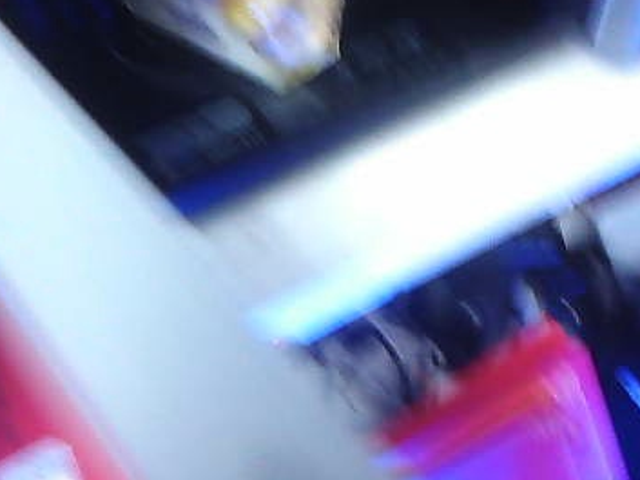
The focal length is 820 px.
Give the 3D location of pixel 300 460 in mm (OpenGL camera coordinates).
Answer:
(-3, -35, -132)

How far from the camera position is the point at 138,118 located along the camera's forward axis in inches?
18.70

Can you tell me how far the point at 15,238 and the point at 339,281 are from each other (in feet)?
1.07

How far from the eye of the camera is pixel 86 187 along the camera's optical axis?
167 mm

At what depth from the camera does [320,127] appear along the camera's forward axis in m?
0.47

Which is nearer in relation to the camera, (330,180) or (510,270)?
(330,180)

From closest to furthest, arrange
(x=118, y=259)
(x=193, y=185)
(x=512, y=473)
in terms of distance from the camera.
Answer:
(x=118, y=259), (x=193, y=185), (x=512, y=473)

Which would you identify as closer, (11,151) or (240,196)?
(11,151)

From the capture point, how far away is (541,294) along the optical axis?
782mm

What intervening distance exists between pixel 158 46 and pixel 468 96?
19.1cm

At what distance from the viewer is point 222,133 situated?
0.47 m

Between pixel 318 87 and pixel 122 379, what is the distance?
35.5 cm

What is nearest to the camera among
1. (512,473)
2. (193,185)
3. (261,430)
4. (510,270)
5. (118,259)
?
(261,430)

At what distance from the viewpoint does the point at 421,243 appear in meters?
0.49

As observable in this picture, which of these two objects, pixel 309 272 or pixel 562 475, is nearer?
pixel 309 272

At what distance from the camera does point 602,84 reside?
1.722 feet

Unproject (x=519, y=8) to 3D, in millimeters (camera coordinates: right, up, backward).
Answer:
(120, 140, -496)

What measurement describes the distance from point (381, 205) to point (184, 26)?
0.523 ft

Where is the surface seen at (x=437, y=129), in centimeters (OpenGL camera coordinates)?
(7.1, 6.7, -49.9)

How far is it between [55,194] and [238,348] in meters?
0.05

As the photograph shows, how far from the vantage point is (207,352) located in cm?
14.4

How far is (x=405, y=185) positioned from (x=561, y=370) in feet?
0.70

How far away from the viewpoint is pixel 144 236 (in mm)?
159
